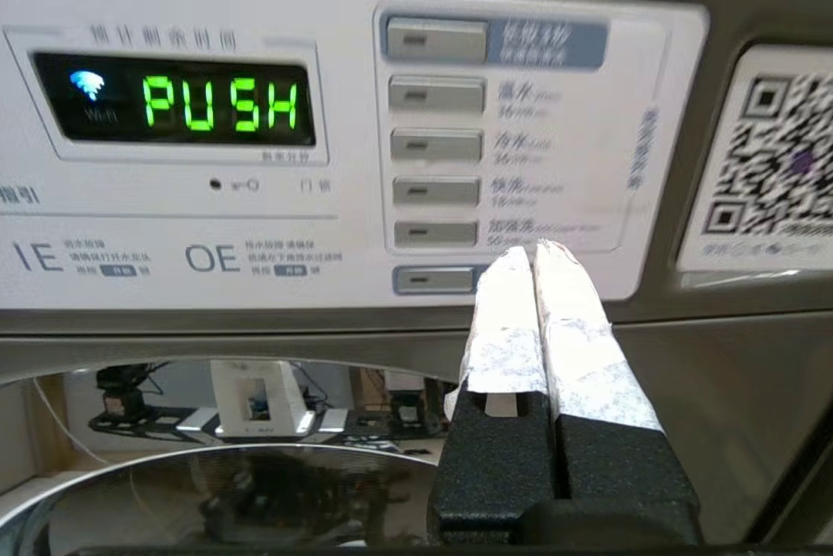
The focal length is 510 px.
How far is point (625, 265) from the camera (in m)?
0.21
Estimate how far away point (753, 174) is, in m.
0.20
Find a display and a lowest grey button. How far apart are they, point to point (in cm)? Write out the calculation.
Display: pixel (123, 99), depth ≈ 15.0 cm
Lowest grey button: pixel (424, 39), depth ≈ 14.9 cm
Offset across the image ≈ 9.2 cm
Depth offset = 15.0 − 14.9 = 0.1 cm
Total distance = √(offset across the image² + depth offset²) = √(9.2² + 0.1²) = 9.2 cm
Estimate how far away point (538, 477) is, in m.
0.07
